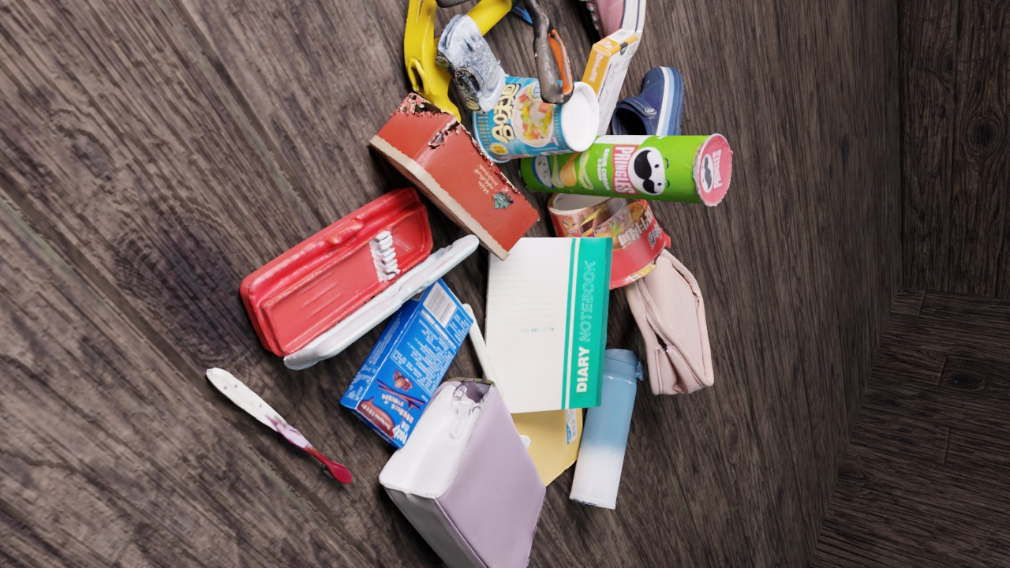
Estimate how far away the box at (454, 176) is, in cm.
69.1
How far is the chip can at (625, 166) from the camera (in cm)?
78.8
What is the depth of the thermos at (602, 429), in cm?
101.5
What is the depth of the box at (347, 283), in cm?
62.2
